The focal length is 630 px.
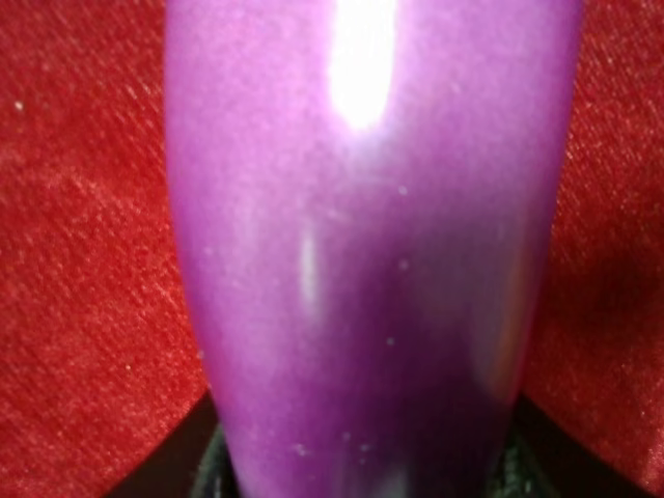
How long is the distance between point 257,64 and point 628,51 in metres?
0.07

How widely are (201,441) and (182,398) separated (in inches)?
2.50

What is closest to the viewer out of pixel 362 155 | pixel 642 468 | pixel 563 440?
pixel 362 155

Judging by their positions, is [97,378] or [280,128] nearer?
[280,128]

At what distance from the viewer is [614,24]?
105mm

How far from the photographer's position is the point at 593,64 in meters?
0.11

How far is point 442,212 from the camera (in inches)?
2.43

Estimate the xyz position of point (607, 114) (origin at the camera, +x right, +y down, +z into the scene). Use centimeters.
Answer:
(4.7, -2.3, 11.1)

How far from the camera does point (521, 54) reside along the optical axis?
2.41 inches

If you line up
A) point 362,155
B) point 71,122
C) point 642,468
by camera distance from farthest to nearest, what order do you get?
point 642,468 > point 71,122 > point 362,155

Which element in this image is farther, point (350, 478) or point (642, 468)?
point (642, 468)

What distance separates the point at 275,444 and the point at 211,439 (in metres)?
0.01

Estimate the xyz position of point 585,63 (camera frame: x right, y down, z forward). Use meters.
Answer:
(0.043, -0.031, 0.108)

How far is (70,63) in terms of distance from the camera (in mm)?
114

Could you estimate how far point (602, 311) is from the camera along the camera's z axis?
0.12 metres

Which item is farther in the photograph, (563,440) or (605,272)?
(605,272)

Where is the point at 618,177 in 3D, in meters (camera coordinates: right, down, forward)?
(0.051, -0.013, 0.115)

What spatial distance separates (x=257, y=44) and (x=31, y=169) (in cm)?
8.0

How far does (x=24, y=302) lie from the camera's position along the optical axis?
5.28 inches

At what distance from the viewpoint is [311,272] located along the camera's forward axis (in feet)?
0.21

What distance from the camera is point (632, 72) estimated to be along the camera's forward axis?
108 millimetres

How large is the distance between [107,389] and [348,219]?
10.2 centimetres
